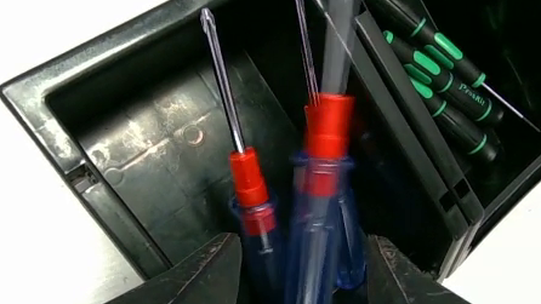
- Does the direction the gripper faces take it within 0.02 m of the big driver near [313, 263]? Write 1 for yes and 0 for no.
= 0
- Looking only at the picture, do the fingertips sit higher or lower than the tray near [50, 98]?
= lower
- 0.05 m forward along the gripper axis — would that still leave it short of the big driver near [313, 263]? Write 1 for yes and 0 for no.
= 0
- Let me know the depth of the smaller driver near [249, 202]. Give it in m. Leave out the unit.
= 0.203
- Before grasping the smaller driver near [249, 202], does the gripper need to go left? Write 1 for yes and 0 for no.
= 1
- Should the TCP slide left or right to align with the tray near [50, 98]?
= left
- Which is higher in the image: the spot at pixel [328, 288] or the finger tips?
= the finger tips
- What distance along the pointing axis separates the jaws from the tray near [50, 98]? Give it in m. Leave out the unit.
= 0.031
